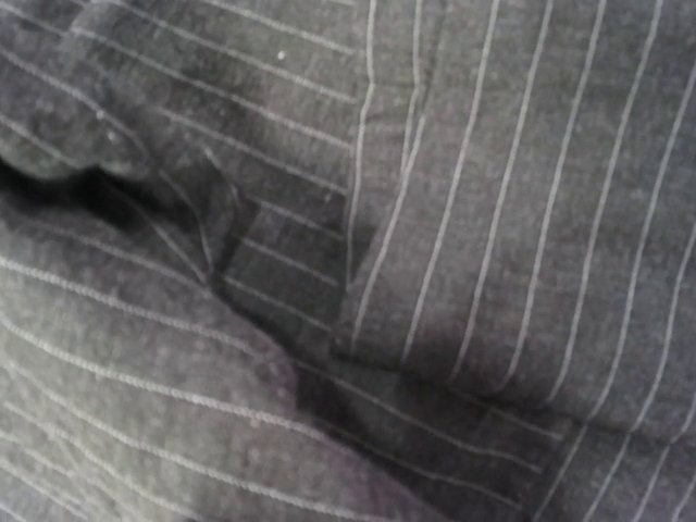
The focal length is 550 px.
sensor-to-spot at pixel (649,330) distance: 4.6 inches
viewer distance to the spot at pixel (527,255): 4.9 inches
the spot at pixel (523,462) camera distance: 5.5 inches
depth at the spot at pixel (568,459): 5.4 inches
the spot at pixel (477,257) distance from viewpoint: 5.0 inches
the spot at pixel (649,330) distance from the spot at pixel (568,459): 1.7 inches
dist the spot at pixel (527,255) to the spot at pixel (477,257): 0.5 inches
